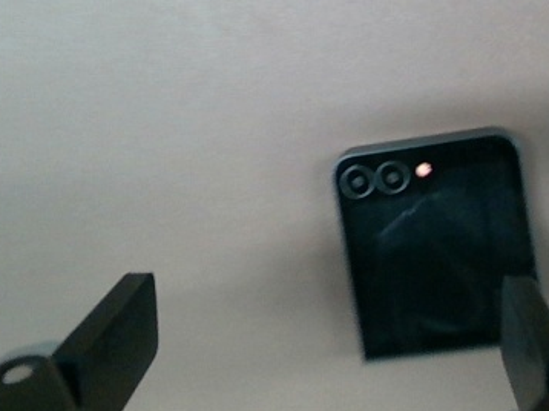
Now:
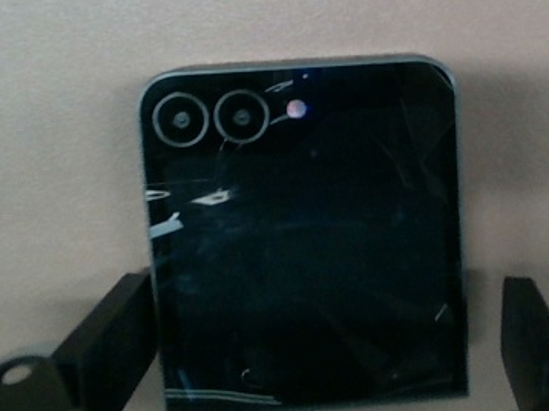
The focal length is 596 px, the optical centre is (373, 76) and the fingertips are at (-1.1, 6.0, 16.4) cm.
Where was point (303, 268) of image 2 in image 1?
[438, 263]
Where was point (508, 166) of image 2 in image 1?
out of view
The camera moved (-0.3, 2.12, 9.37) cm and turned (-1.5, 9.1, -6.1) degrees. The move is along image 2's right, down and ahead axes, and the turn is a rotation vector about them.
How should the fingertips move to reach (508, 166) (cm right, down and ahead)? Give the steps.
In image 1: out of view, so can't triangulate
Depth ≈ 15.1 cm
Right of the camera = (x - centre x) · depth / focal length = (508 - 373) · 15.1 / 596 = 3.4 cm
Down from the camera = (y - centre y) · depth / focal length = (166 - 76) · 15.1 / 596 = 2.3 cm
From the fingertips = (right, down, depth) - fingertips = (3.4, 2.3, 15.1) - (-1.1, 6.0, 16.4) = (4.5, -3.7, -1.3) cm
Between the fingers? no
